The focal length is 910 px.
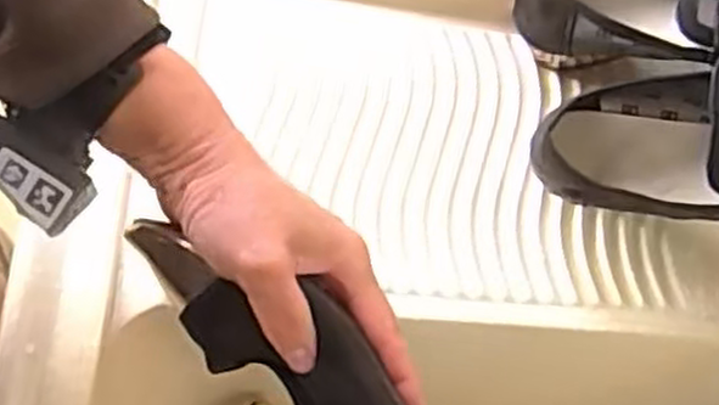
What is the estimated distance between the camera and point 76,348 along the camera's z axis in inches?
19.61

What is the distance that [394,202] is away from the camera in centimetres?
55.5

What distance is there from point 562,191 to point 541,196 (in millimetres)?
30

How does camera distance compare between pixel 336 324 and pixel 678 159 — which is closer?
pixel 336 324

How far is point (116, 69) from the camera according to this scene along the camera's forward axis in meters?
0.386

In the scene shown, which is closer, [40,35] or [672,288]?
[40,35]

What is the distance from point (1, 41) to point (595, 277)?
354 mm

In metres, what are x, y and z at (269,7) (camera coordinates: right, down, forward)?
(-0.059, -0.127, 0.596)

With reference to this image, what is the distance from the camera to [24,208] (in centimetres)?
40.5

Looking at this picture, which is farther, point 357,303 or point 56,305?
point 56,305

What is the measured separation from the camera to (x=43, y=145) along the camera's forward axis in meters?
0.402

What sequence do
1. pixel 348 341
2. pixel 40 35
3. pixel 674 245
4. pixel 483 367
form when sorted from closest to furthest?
pixel 40 35, pixel 348 341, pixel 674 245, pixel 483 367

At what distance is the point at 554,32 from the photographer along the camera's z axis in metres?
0.550

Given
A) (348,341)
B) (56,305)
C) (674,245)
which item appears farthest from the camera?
(674,245)

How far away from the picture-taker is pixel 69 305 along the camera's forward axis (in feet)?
1.665

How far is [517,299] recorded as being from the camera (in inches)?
21.24

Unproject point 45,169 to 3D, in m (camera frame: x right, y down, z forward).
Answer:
(-0.133, -0.014, 0.401)

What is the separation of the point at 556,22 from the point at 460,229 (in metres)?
0.139

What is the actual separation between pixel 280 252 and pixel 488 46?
276 mm

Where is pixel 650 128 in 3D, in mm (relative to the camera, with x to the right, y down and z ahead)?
(172, -43, 525)

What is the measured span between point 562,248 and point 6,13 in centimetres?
33.6

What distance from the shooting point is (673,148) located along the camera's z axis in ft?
1.697

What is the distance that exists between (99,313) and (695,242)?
0.359 metres
